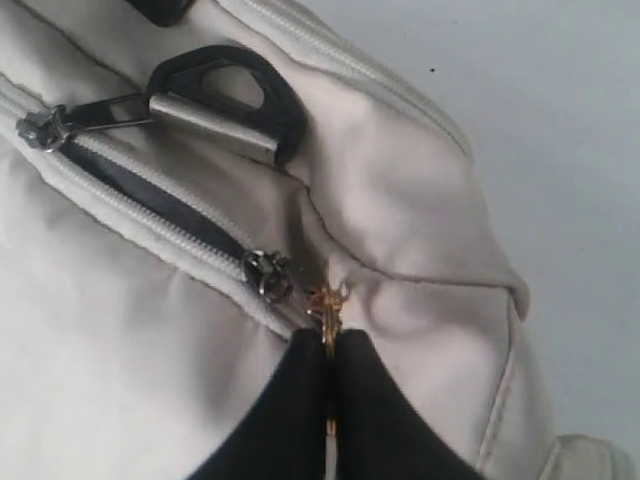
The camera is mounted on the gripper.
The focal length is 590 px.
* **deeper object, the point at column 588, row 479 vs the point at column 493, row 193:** point at column 493, row 193
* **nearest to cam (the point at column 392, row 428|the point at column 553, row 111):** point at column 392, row 428
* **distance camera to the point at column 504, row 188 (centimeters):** 33.5
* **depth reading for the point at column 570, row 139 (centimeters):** 33.6
